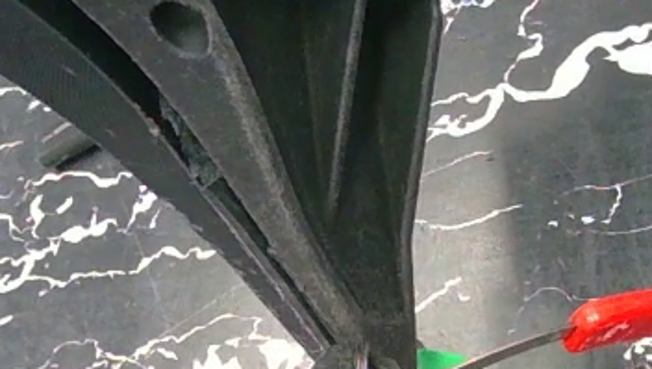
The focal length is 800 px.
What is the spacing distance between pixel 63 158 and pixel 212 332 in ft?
0.457

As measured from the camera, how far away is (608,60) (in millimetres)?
327

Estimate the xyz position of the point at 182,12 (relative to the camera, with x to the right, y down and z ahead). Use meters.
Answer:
(-0.021, -0.025, 0.121)

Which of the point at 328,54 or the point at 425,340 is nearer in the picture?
the point at 328,54

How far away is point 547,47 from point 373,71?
200mm

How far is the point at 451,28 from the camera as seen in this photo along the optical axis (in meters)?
0.365

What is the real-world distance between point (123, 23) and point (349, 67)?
0.142 ft

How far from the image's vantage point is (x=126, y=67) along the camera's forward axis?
135 millimetres

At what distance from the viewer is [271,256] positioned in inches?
5.73

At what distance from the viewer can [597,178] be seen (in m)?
0.312

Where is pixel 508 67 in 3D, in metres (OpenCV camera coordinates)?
(0.079, -0.049, 0.346)

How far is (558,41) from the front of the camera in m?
0.339

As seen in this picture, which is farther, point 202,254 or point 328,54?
point 202,254

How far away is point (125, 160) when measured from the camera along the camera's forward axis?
0.477 feet

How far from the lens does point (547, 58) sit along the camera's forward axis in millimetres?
339

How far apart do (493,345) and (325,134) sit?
0.188 m

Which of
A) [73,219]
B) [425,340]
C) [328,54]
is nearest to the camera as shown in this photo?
[328,54]

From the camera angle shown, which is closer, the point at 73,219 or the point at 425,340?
the point at 425,340

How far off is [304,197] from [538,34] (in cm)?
23.6

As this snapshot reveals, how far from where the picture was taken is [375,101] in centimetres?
16.3

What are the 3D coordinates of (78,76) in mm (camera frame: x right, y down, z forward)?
(-39, -17, 134)

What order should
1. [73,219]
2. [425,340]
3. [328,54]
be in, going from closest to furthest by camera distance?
[328,54] → [425,340] → [73,219]
